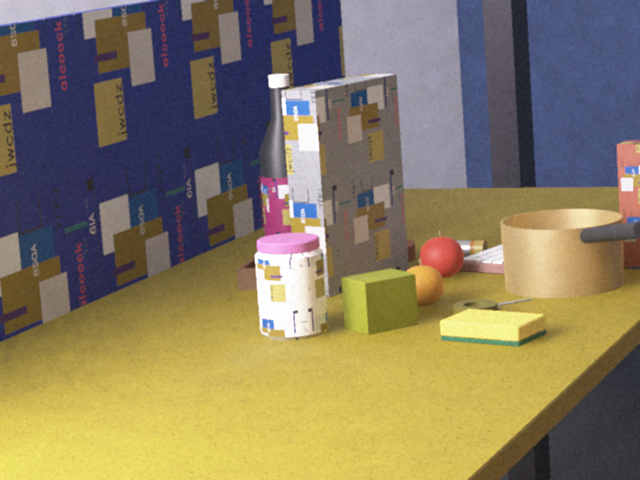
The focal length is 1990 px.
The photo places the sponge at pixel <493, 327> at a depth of 8.1 ft.
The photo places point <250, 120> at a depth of 11.2 ft.
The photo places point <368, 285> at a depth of 8.4 ft.
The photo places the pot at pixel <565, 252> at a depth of 8.9 ft.
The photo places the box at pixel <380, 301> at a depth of 8.5 ft.
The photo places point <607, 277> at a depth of 9.0 ft.
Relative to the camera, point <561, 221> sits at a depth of 9.4 ft.
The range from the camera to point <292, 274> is 8.4 ft.
